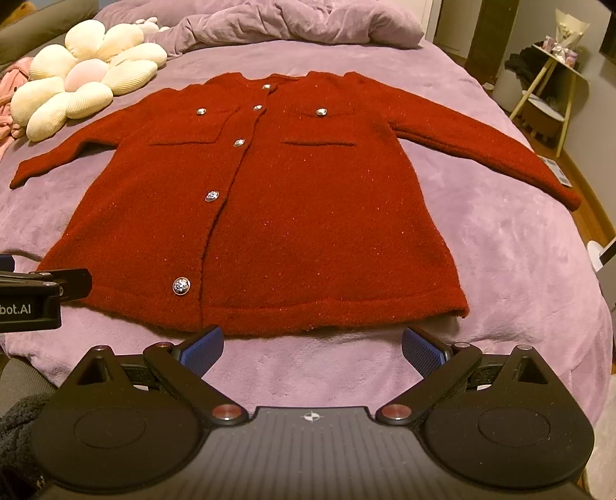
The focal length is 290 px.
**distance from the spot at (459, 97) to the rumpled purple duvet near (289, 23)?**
25.4 in

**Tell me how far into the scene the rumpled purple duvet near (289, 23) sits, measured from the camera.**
29.4 in

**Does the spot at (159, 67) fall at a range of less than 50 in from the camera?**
Yes

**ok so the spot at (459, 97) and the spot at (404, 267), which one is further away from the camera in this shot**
The spot at (459, 97)

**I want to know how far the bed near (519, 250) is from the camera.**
11.2 in

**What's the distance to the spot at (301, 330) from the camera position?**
9.7 in

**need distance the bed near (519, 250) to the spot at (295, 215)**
10.7 in

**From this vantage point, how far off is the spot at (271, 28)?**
30.1 in

